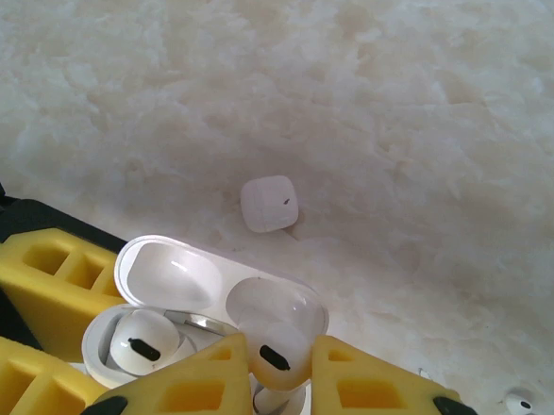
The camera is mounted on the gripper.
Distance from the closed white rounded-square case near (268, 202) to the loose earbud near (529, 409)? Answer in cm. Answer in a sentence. Measured point to point, the loose earbud near (529, 409) and the closed white rounded-square case near (268, 202) are 23.4 centimetres apart.
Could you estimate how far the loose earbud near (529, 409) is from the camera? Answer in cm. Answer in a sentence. The depth of the loose earbud near (529, 409) is 24.6 centimetres.
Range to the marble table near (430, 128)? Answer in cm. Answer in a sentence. The distance between the lens and the marble table near (430, 128) is 32.6 centimetres.
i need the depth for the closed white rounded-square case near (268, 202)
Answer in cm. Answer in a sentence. The camera sees the closed white rounded-square case near (268, 202) at a depth of 29.6 centimetres.
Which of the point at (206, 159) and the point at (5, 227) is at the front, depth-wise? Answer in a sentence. Checking the point at (206, 159) against the point at (5, 227), the one with less depth is the point at (5, 227).
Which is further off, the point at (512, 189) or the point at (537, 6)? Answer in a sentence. Between the point at (512, 189) and the point at (537, 6), the more distant from the lens is the point at (537, 6).
